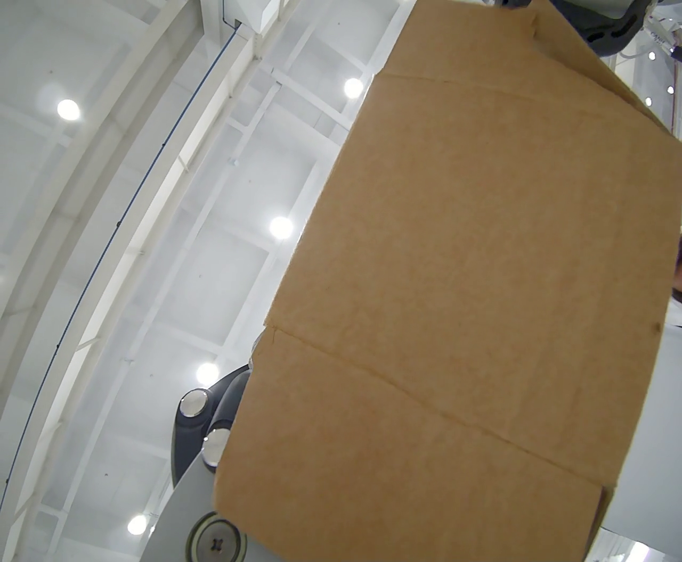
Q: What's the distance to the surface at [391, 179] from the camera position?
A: 61 millimetres
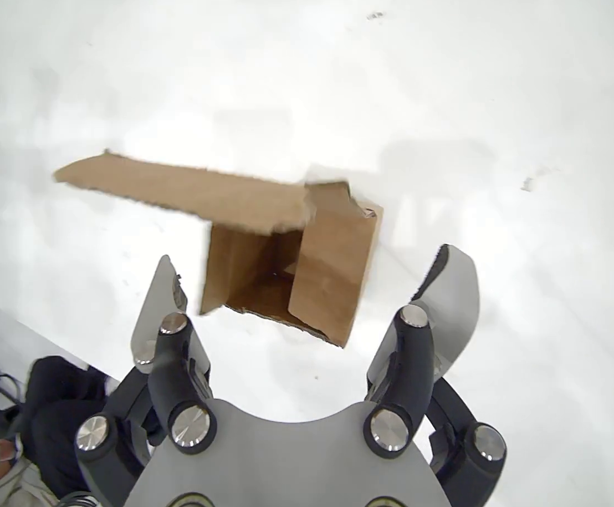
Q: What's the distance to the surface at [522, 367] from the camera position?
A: 210 millimetres
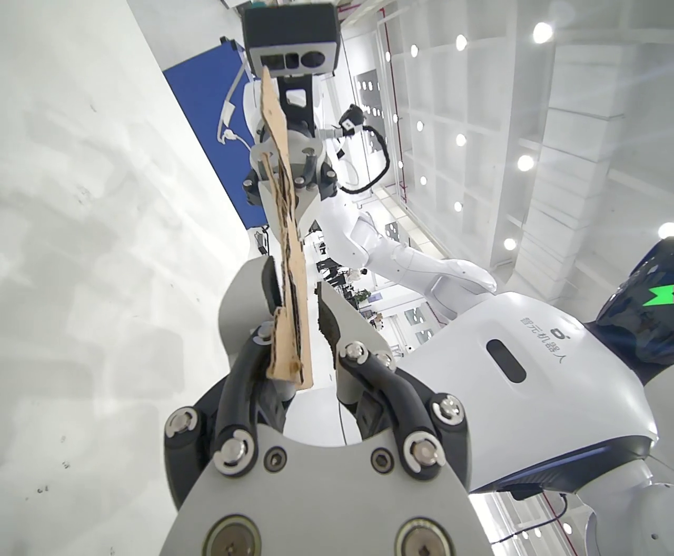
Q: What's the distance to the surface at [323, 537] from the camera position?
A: 45 millimetres
